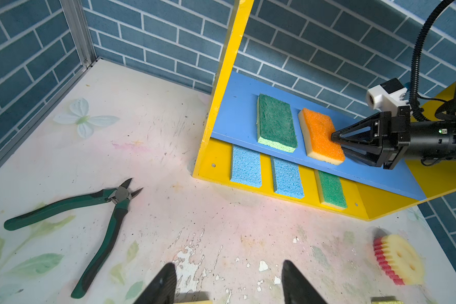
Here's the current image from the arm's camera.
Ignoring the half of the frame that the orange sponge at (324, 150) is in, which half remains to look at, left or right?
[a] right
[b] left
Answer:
b
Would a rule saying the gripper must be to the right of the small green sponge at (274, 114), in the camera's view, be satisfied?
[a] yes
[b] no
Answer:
b
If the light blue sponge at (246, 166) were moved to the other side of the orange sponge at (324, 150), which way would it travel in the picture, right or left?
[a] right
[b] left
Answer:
a
